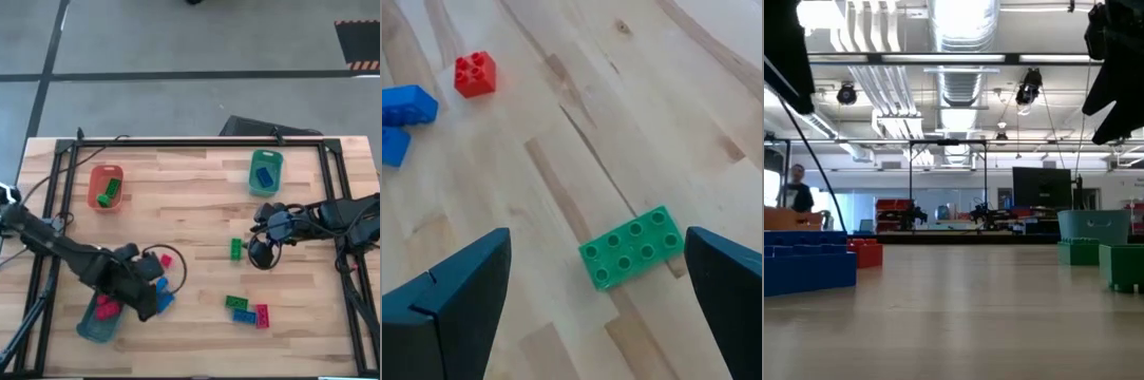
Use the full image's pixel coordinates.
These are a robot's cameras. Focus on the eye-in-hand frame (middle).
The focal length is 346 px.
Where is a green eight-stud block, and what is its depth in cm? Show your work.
Pixel: (636, 246)
Edge pixels: (587, 270), (677, 226)
Span in the image = sqrt((677 - 587)**2 + (270 - 226)**2) = 100 px
Real span ~ 6.3 cm
Depth = focal length * real span / span in the image = 346 * 6.3 / 100 = 21.8 cm
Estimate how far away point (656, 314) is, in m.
0.221
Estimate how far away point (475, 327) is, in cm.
7.7
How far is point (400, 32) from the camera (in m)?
0.381
